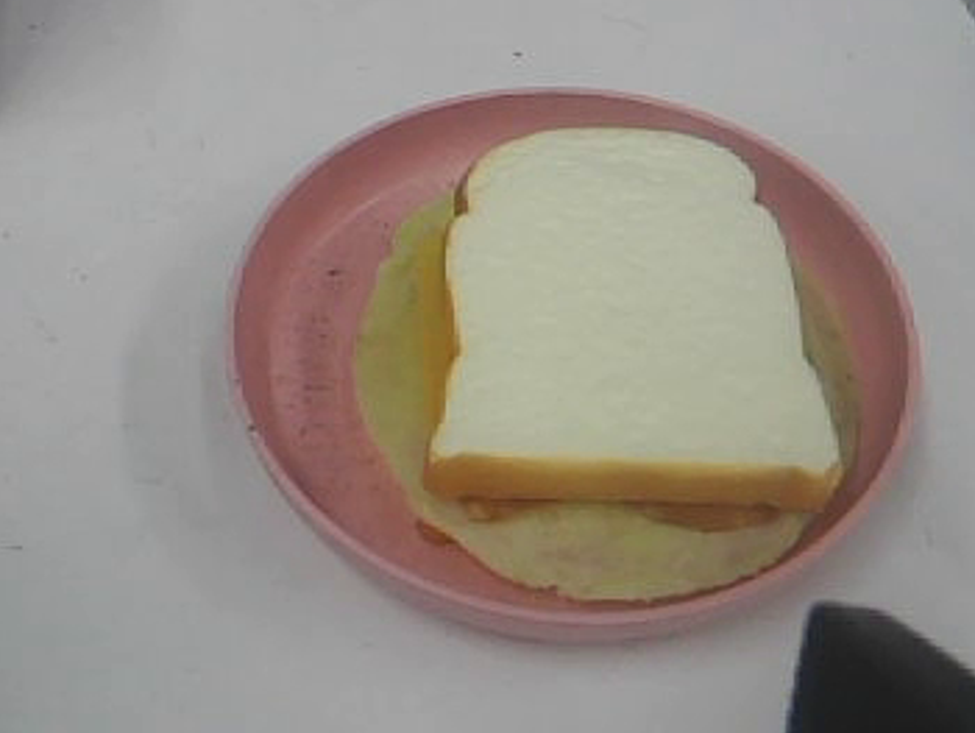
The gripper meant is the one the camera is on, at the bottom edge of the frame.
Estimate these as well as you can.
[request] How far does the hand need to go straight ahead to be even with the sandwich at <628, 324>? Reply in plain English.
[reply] Something like 26.8cm.
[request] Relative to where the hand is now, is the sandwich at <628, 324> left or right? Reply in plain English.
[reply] The answer is right.
